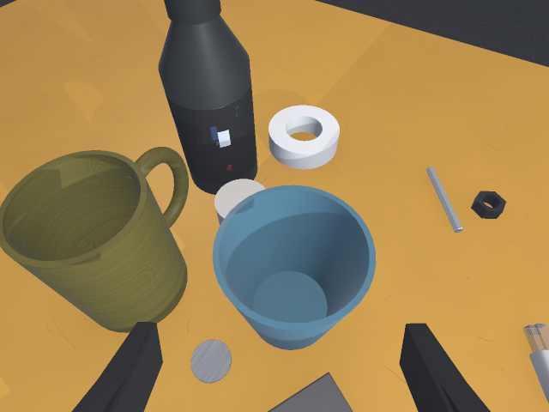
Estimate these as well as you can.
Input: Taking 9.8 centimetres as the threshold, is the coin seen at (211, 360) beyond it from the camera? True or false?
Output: true
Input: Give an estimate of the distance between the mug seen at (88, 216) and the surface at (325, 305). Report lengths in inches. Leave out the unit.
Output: 6
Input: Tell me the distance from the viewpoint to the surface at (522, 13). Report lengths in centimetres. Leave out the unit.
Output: 215
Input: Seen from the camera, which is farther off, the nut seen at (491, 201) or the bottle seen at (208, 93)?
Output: nut
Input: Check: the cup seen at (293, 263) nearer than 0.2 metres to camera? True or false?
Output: false
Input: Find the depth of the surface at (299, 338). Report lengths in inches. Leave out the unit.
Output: 7
